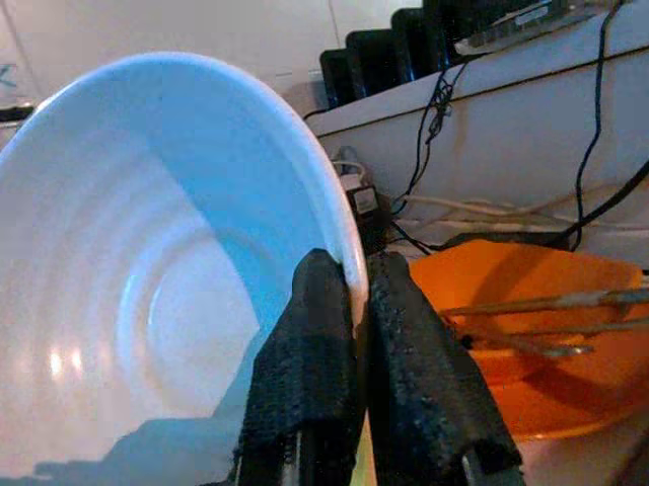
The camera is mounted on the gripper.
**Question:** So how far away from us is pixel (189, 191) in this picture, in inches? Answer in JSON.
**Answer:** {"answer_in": 5.9}

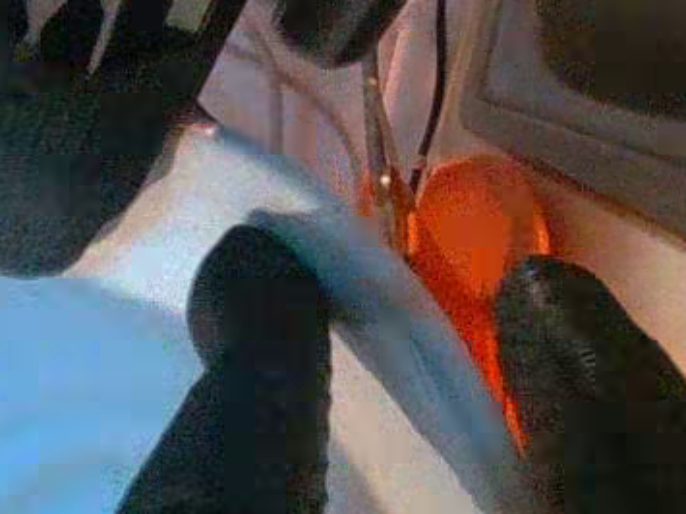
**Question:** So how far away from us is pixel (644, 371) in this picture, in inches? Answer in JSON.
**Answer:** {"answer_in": 2.9}

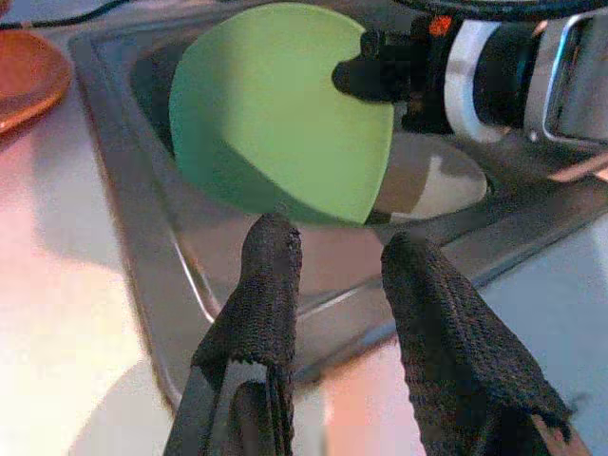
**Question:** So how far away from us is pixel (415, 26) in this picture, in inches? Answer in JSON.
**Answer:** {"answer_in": 7.9}

